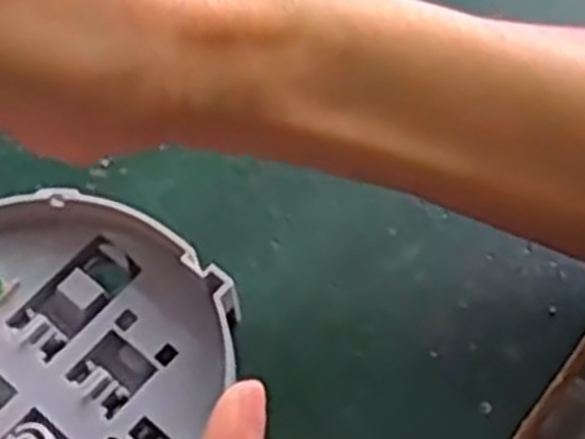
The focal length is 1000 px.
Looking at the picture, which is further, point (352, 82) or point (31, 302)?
point (31, 302)

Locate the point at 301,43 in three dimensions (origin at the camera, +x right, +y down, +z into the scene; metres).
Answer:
(0.002, -0.034, 0.189)

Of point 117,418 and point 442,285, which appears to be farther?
point 442,285

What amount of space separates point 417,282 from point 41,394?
0.113 m

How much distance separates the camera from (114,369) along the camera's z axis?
281 mm

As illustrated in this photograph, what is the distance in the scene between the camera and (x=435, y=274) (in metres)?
0.308

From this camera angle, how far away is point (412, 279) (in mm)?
307

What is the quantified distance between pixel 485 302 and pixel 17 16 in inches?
7.36

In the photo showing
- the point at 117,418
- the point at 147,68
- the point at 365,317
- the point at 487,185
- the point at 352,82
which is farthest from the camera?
the point at 365,317

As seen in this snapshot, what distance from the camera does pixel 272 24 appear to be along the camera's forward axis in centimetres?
18.5

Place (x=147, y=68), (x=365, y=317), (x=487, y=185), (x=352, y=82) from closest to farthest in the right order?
(x=147, y=68) → (x=352, y=82) → (x=487, y=185) → (x=365, y=317)

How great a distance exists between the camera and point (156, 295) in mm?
287

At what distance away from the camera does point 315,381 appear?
0.297 metres

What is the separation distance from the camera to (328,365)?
0.978 ft

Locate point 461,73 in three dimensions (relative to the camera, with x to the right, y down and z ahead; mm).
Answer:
(35, -30, 204)

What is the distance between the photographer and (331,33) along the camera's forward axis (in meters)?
0.192

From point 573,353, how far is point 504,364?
0.070 ft

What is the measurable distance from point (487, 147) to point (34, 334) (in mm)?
141

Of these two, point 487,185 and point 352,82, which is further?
point 487,185

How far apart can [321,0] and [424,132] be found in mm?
37

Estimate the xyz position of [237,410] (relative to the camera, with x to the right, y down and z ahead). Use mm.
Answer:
(-13, 47, 254)

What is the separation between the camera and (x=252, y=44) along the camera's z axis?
0.184 metres

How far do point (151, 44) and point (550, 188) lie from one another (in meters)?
0.098
